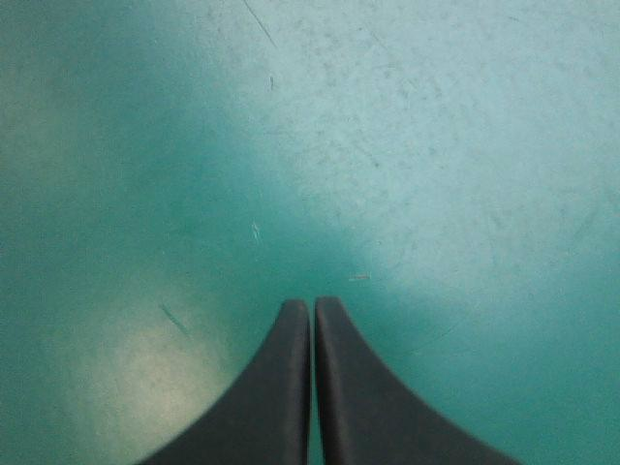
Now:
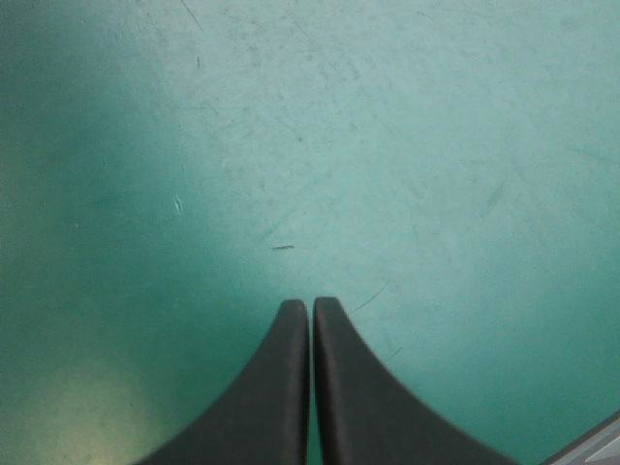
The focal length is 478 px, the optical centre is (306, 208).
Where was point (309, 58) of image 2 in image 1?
[387, 75]
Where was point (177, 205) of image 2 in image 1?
[255, 234]
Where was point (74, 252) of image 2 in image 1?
[161, 278]
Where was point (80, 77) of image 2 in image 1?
[156, 101]
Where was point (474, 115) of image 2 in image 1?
[566, 138]
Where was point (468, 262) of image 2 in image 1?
[550, 297]
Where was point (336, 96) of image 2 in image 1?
[415, 117]
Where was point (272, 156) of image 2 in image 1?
[348, 183]
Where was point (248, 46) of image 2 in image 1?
[322, 63]
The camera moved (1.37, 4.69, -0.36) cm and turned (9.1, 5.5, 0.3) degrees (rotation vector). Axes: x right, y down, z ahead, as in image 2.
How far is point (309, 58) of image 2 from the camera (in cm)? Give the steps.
Match in image 1: (387, 75)
Lens distortion: small
Corrected for the turn = (387, 75) rotated by (-9.1, -5.5, -0.3) degrees = (338, 155)
Shift in y = 155 − 58 = 97 px
Pixels from centre = 155 − 208 = -53 px
Depth = (focal length × move down − pixels from centre × move ahead) / shift = (478 × 4.69 − (-53) × (-0.36)) / 97 = (2241.82 − 19.08) / 97 = 2222.74 / 97 = 22.9 cm
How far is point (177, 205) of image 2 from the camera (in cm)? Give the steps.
Match in image 1: (255, 234)
Lens distortion: small
Corrected for the turn = (255, 234) rotated by (-9.1, -5.5, -0.3) degrees = (207, 313)
Shift in y = 313 − 205 = 108 px
Pixels from centre = 313 − 208 = 105 px
Depth = (focal length × move down − pixels from centre × move ahead) / shift = (478 × 4.69 − 105 × (-0.36)) / 108 = (2241.82 − (-37.8)) / 108 = 2279.62 / 108 = 21.1 cm
